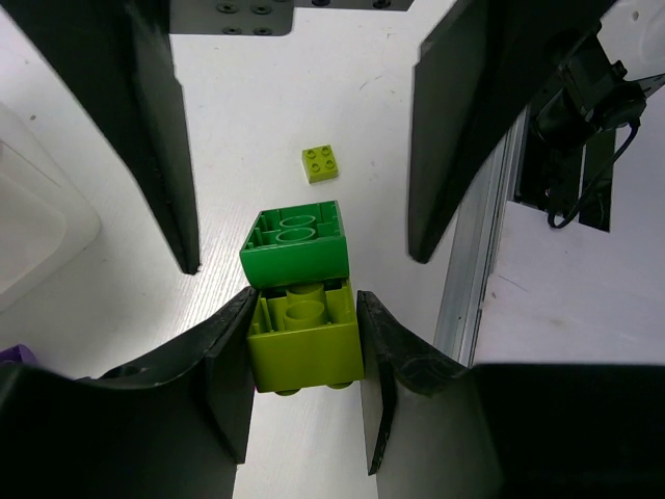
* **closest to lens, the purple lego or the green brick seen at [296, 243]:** the green brick
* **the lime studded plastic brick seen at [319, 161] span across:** 3.3 cm
